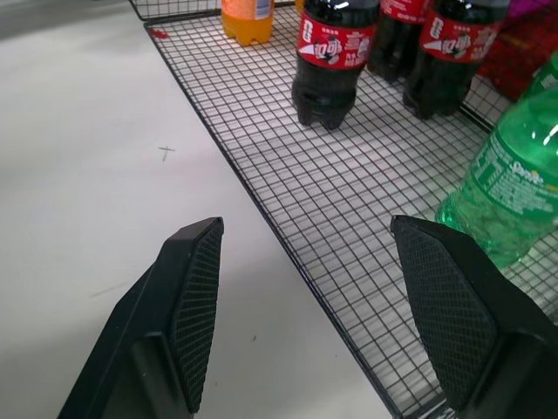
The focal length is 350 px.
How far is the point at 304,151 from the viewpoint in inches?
12.15

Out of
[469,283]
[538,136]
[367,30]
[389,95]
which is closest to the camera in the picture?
[469,283]

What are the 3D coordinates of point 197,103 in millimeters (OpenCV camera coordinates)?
(-76, -103, 340)

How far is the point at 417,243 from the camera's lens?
0.288 ft

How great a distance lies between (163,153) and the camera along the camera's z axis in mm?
293

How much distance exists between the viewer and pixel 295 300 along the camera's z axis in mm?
219

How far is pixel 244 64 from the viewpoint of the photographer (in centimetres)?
39.0

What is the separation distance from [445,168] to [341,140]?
0.097 m

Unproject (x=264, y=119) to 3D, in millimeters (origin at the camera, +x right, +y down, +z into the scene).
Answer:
(-10, -86, 331)

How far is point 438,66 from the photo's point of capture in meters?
0.305

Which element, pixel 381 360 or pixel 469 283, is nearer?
pixel 469 283

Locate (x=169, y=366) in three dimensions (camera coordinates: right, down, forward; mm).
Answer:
(-19, 29, 62)

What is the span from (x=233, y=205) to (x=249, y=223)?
2.1 centimetres

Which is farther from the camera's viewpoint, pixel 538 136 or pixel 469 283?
pixel 538 136

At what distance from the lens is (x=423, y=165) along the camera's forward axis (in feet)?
1.014

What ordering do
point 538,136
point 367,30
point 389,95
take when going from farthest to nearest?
point 389,95, point 367,30, point 538,136

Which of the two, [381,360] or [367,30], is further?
[367,30]

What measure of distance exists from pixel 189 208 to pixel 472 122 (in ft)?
0.981

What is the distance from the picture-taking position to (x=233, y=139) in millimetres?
311

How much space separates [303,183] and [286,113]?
0.092 metres

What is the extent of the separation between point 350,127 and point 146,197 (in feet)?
0.653

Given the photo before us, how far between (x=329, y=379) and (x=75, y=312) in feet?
0.503

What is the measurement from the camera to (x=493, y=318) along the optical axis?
5.9 cm
